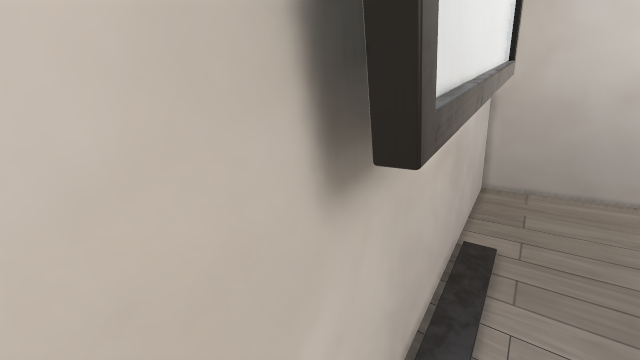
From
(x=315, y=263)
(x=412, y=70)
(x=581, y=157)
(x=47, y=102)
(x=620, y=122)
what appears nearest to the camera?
(x=47, y=102)

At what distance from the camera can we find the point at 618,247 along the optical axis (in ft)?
3.740

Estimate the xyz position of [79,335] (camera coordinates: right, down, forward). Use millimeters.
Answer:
(-164, 106, 177)

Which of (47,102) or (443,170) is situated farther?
(443,170)

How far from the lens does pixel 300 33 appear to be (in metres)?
0.297

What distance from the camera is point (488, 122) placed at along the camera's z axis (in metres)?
1.630

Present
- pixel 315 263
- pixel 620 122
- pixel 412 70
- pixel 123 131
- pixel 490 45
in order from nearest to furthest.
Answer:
pixel 123 131
pixel 412 70
pixel 315 263
pixel 490 45
pixel 620 122

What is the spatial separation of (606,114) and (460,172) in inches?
35.06

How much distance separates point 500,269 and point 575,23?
1242 millimetres

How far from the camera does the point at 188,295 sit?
0.234 metres

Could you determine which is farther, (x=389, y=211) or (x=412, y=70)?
(x=389, y=211)

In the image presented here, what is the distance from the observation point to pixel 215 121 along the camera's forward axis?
0.232 metres

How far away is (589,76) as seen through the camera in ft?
4.251

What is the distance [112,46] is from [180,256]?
16.3 cm

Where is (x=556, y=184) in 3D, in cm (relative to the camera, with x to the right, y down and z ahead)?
(140.1, 2.7, 153.8)

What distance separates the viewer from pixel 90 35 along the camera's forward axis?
0.529ft

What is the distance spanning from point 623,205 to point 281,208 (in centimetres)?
200.1

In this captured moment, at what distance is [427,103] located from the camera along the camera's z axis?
0.234 m

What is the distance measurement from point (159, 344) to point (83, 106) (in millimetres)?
194

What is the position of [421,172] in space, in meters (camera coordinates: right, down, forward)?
(0.279, -0.021, 0.714)

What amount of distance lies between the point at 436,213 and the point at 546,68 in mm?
1166

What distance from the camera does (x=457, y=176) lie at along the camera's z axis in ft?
3.631

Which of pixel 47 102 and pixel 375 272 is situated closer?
pixel 47 102
